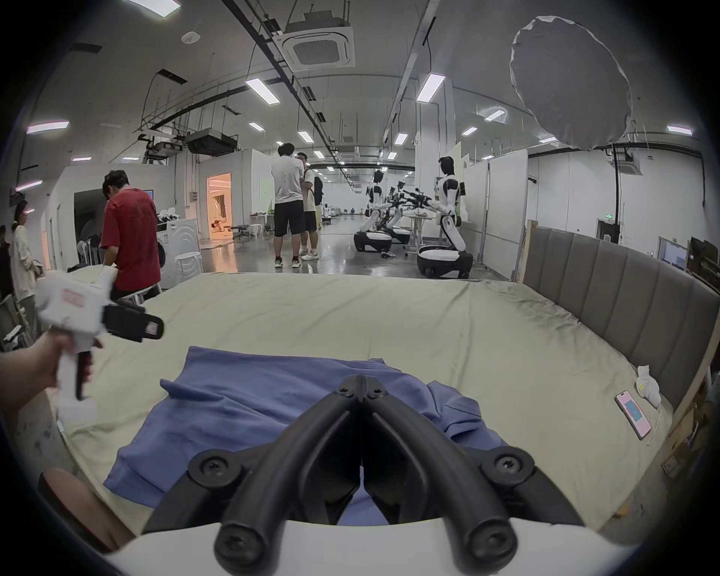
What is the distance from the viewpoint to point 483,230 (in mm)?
3082

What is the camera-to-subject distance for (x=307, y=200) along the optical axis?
9.344 feet

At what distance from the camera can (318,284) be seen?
3.090 feet

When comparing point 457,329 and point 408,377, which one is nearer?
point 408,377

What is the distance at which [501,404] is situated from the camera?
0.320m

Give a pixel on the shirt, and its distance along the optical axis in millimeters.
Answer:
[253,405], 317 millimeters

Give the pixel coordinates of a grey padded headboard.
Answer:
(623, 287)

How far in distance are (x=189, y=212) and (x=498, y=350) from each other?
8.581m

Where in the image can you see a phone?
(633,414)

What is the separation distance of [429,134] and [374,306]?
6.469 metres

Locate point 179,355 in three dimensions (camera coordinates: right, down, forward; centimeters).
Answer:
(-46.8, 17.5, 40.8)

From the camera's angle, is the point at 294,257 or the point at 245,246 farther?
the point at 245,246

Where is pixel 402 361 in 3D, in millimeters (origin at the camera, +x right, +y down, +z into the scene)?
(97, 167, 465)

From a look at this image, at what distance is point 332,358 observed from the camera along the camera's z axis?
0.462 m

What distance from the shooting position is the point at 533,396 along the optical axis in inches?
12.49

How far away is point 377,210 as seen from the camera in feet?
12.614

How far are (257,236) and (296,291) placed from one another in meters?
6.624

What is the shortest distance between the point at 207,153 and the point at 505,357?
8.512 meters

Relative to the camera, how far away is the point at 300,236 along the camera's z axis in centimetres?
303.2

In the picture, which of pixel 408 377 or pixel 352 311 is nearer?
pixel 408 377

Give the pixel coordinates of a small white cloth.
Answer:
[649, 384]
